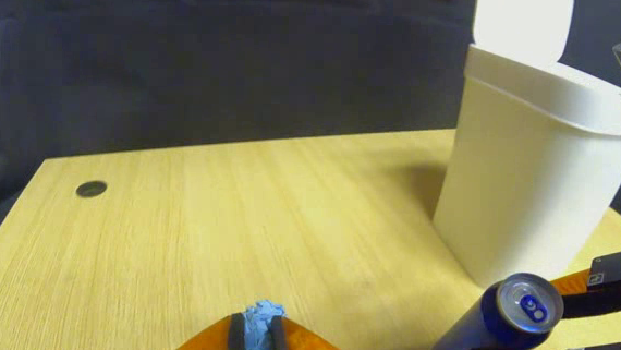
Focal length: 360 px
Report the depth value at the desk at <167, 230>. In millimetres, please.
448 mm.
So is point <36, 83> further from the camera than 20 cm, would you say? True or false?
true
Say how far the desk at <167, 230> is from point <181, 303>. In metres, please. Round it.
The distance is about 0.14 m.
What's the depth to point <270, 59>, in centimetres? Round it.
I'd estimate 58 cm.
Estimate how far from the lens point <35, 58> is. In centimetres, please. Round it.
Maybe 41 cm.
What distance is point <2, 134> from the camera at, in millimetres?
It's roughly 432 mm from the lens.
